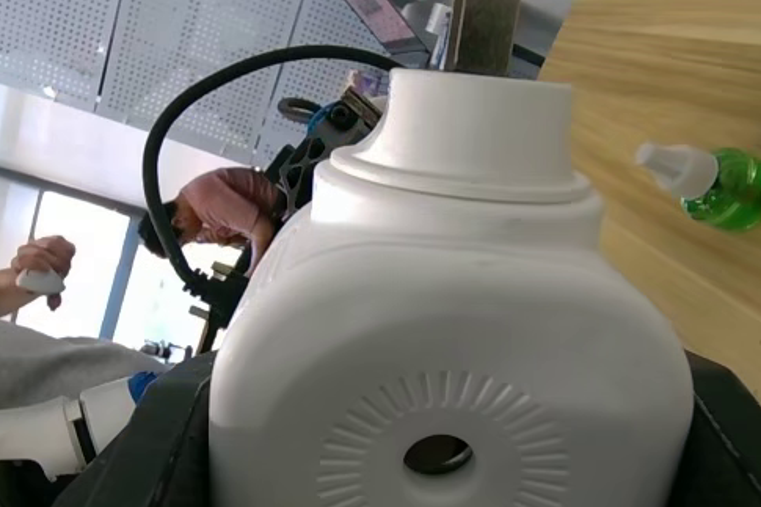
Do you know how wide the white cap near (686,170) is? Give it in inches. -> approximately 0.9 inches
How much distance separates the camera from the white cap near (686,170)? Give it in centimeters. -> approximately 31.5 centimeters
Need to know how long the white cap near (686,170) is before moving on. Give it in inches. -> approximately 1.6 inches
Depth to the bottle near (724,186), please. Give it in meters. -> approximately 0.322 meters
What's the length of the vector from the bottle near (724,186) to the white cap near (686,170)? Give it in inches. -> approximately 1.0 inches
